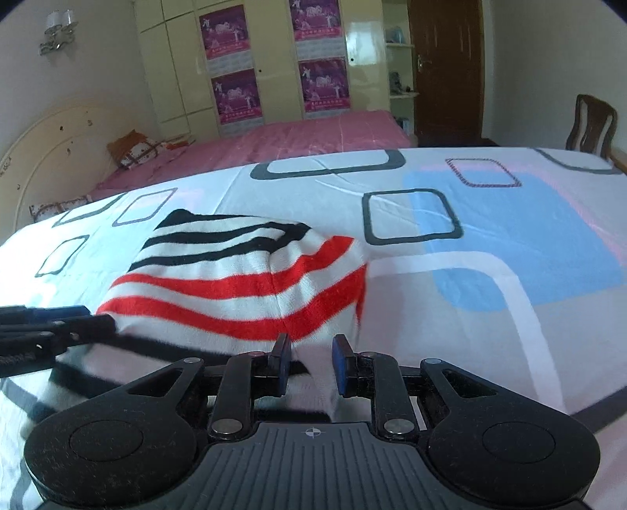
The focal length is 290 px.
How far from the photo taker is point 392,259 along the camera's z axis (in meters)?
0.270

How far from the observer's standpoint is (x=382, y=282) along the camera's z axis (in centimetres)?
25.1

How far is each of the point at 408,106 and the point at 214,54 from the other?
1873 mm

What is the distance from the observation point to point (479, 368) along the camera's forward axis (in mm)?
171

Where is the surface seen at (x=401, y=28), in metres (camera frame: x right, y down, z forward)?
(0.815, -2.293, 1.950)

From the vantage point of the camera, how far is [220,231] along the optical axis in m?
0.273

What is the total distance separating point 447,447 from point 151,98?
295.2cm

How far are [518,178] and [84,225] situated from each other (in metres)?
0.815

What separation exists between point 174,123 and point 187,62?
59.0cm

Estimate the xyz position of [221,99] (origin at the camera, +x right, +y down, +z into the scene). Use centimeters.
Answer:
(-80.6, -149.1, 212.9)

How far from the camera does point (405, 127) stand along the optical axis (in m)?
2.578

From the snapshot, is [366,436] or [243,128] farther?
[243,128]

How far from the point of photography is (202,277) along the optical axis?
0.720 ft

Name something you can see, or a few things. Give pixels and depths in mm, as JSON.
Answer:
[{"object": "garment", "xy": [243, 274], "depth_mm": 214}]

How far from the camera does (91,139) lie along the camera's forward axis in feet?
4.404

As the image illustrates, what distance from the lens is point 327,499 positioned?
0.038 meters

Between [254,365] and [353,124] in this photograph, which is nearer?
[254,365]

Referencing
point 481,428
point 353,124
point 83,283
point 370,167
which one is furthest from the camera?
point 353,124
